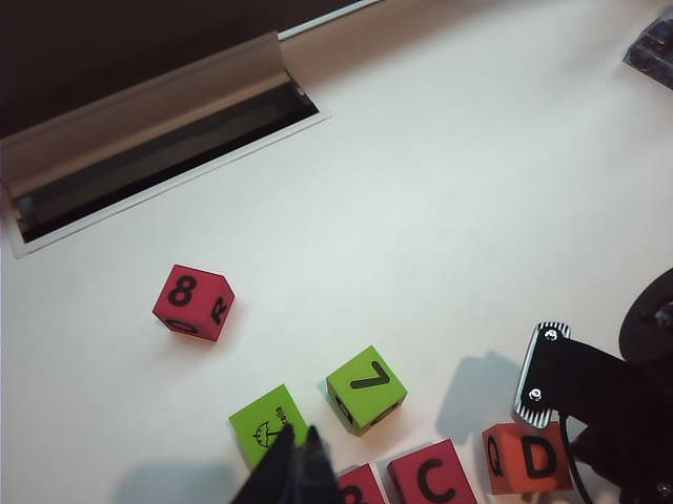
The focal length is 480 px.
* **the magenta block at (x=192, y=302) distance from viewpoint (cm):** 44.0
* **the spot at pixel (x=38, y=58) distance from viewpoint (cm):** 50.3
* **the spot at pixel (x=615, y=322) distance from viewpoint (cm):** 48.1
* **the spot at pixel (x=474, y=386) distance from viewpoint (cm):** 45.2
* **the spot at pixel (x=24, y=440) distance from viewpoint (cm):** 43.2
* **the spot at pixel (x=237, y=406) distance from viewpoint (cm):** 44.5
